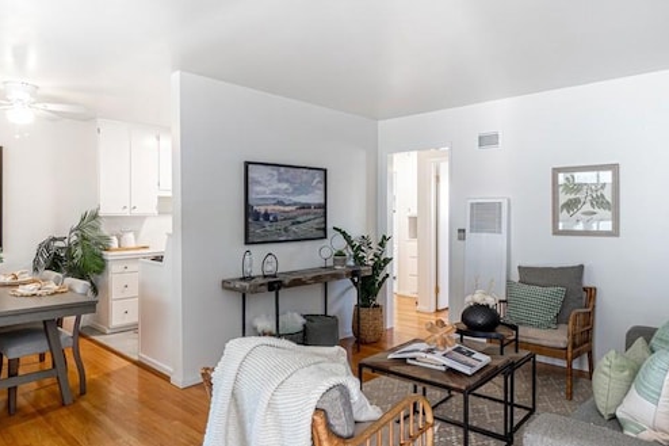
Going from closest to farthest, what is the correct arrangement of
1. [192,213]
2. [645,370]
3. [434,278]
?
1. [645,370]
2. [192,213]
3. [434,278]

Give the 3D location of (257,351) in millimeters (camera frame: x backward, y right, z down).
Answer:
(-1656, -280, 469)

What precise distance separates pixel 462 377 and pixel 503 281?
2.27 m

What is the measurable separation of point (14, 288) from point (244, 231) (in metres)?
1.91

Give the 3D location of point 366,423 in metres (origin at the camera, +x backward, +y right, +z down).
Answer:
(-1.71, 0.12, 0.75)

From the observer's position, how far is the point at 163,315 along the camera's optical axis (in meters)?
3.90

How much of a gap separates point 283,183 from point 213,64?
53.8 inches

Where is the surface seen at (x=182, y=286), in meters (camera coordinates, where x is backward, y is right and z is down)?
(-3.62, -1.22, 0.51)

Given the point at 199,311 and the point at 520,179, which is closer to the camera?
the point at 199,311

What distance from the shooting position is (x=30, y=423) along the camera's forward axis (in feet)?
9.67

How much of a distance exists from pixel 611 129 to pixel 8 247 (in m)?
6.08

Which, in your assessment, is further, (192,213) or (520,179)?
(520,179)

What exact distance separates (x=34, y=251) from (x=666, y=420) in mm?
5774

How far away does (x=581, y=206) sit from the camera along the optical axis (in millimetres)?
4077

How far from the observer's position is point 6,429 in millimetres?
2865

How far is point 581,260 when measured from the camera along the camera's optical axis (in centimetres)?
408

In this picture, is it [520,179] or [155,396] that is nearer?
[155,396]

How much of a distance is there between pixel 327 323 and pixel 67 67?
3.01 m

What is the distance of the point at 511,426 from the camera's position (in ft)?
9.43

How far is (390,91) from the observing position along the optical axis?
4.18 meters

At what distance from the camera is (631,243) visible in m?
3.83

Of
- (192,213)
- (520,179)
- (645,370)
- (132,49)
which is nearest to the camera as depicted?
(645,370)

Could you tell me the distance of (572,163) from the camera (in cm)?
411
